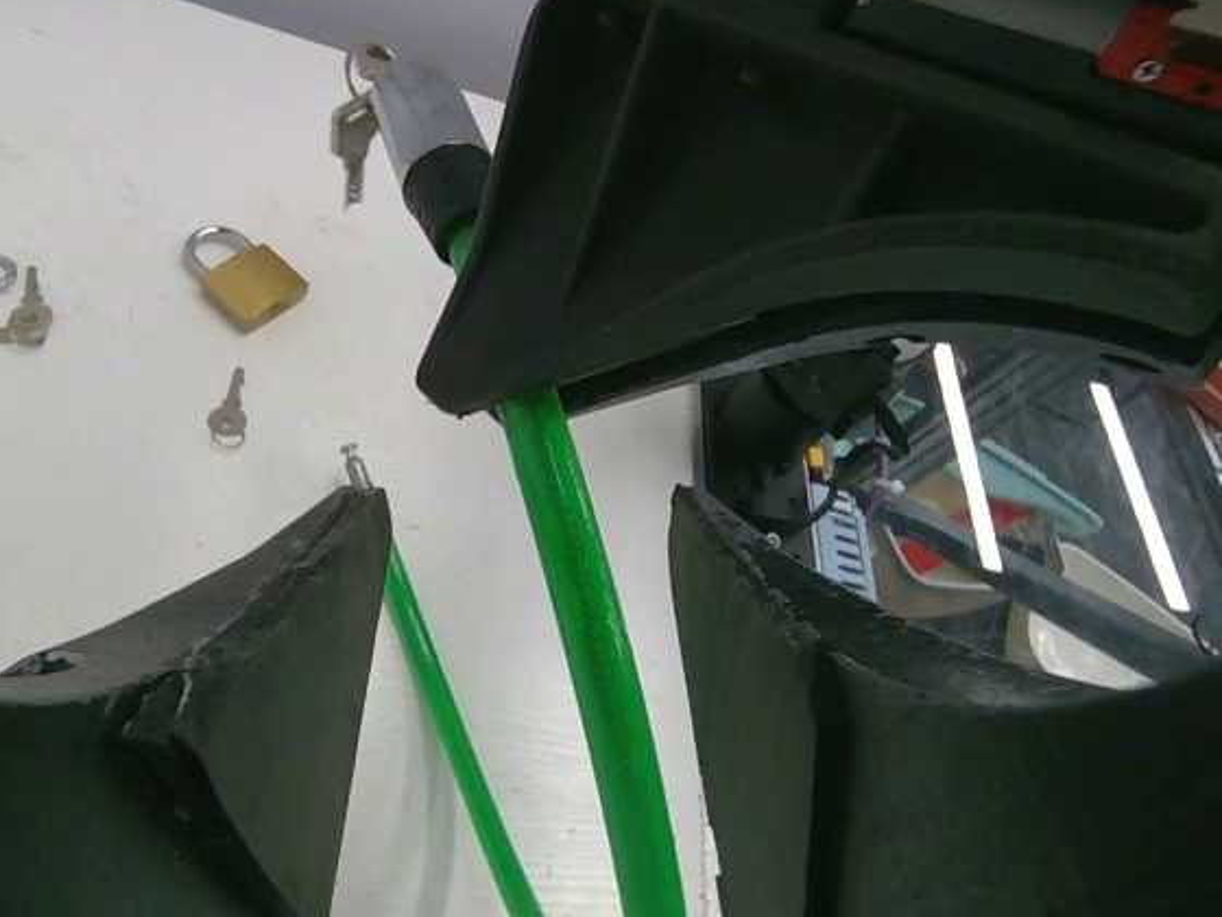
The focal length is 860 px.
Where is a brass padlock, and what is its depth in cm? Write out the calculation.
Location: (249, 284)
Edge pixels: (211, 301), (267, 245)
Size in the image = sqrt((267 - 211)^2 + (301 - 245)^2) = 79 px
Physical size: about 4.8 cm
Depth = focal length * physical size / size in the image = 860 * 4.8 / 79 = 52.3 cm
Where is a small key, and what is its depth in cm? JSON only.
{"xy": [225, 420], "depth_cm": 46.1}
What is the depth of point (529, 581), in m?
0.467
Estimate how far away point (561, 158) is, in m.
0.147
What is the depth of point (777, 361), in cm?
14.8
